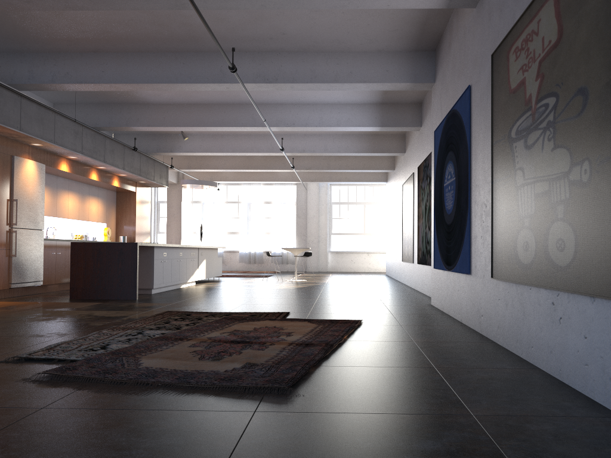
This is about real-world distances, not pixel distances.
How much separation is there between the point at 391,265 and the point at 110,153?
31.5ft

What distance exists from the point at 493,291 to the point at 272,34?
4998mm

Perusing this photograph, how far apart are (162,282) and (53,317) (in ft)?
13.2

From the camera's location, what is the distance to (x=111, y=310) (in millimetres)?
7250

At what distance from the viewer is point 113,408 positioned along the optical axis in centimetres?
273

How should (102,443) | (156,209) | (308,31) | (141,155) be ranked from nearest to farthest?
(102,443)
(308,31)
(141,155)
(156,209)

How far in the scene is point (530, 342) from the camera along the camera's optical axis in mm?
3956

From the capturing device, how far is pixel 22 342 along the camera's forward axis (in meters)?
4.66

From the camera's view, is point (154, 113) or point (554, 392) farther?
point (154, 113)

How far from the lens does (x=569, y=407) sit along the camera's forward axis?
111 inches

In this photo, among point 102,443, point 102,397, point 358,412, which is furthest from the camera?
point 102,397

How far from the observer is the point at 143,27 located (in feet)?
24.4

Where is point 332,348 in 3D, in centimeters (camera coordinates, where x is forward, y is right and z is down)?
(442, 4, 90)

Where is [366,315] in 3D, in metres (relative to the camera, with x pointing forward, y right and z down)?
(6.84, 0.49, 0.97)

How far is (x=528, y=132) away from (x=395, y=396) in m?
2.28

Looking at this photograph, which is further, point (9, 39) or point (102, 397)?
point (9, 39)

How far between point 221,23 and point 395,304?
16.0 ft

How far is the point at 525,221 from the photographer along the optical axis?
405 centimetres

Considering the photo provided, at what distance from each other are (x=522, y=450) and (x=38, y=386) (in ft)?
8.91

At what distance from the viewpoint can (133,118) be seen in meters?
11.3

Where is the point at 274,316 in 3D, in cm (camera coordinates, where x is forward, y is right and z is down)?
(652, -66, 94)

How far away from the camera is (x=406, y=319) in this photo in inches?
256

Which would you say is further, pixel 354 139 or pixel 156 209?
pixel 156 209
